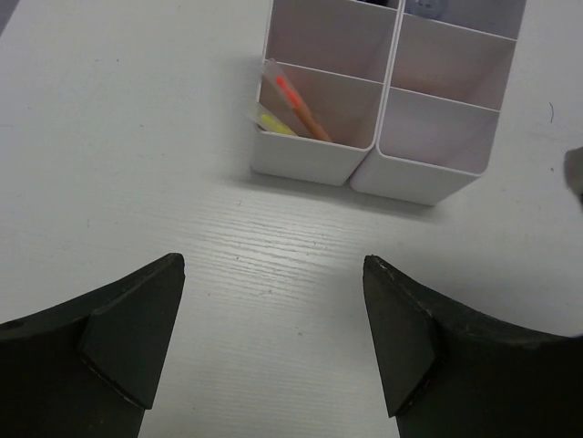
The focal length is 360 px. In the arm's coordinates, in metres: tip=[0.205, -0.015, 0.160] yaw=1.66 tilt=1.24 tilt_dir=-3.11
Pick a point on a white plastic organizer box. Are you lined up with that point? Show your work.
White plastic organizer box: pixel (383, 96)
Going straight down, the gripper lands at: (246, 307)
Error right in the image ≈ 0.091 m
Error up in the image ≈ 0.147 m
Image right, in the arm's axes = (cos(yaw), sin(yaw)) = (cos(1.66), sin(1.66)) = (-0.089, 0.996)
Image up, in the arm's axes = (-sin(yaw), cos(yaw)) = (-0.996, -0.089)
Move = error right × image right + error up × image up = 0.091 × (-0.089, 0.996) + 0.147 × (-0.996, -0.089) = (-0.155, 0.078) m
Goal = tip + move = (0.205, -0.015) + (-0.155, 0.078) = (0.050, 0.063) m
Length of the move = √((-0.155)² + 0.078²) = 0.174 m
Lined up (within 0.02 m)? 0.174 ≥ 0.02, so no
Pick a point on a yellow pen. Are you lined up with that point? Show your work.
Yellow pen: pixel (264, 118)
Going straight down, the gripper lands at: (246, 307)
Error right in the image ≈ 0.002 m
Error up in the image ≈ 0.126 m
Image right, in the arm's axes = (cos(yaw), sin(yaw)) = (cos(1.66), sin(1.66)) = (-0.089, 0.996)
Image up, in the arm's axes = (-sin(yaw), cos(yaw)) = (-0.996, -0.089)
Move = error right × image right + error up × image up = 0.002 × (-0.089, 0.996) + 0.126 × (-0.996, -0.089) = (-0.126, -0.009) m
Goal = tip + move = (0.205, -0.015) + (-0.126, -0.009) = (0.079, -0.024) m
Length of the move = √((-0.126)² + (-0.009)²) = 0.126 m
Lined up (within 0.02 m)? 0.126 ≥ 0.02, so no
